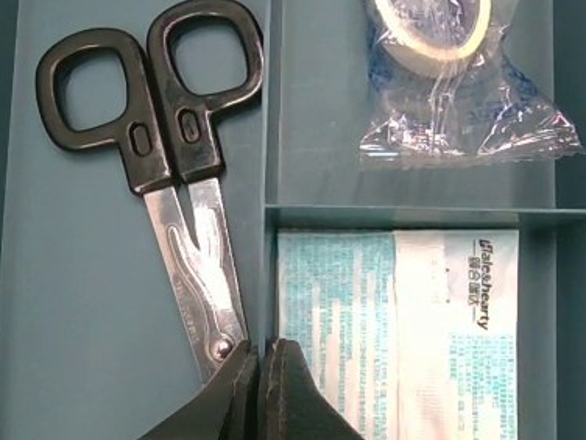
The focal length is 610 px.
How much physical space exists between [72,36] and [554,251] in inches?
5.42

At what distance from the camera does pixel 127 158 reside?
16.0 centimetres

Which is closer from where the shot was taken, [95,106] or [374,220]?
[374,220]

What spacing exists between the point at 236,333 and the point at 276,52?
0.244 ft

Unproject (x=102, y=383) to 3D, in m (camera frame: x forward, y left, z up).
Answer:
(0.156, 0.050, -0.043)

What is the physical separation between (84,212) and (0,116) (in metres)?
0.03

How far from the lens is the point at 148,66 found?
0.17m

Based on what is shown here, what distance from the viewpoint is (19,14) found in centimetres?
17.6

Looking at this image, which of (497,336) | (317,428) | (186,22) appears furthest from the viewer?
(186,22)

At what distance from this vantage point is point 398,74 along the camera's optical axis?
157mm

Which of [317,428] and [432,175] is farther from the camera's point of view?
[432,175]

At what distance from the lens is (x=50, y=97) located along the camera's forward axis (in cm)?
16.6

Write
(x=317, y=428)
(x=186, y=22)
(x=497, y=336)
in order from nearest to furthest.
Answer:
(x=317, y=428) → (x=497, y=336) → (x=186, y=22)

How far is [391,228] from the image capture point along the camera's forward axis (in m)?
0.15

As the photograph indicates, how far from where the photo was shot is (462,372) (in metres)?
0.14

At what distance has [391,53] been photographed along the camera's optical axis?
0.519 feet

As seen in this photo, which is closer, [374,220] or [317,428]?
[317,428]

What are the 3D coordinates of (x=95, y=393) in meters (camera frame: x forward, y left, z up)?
(0.156, 0.052, -0.045)

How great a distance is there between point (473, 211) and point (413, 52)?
0.147 ft

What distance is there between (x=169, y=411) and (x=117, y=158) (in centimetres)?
6.8

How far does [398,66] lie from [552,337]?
0.254 ft

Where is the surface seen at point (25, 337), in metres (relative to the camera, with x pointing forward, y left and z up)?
(0.159, 0.071, -0.031)

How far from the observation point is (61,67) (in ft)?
0.56
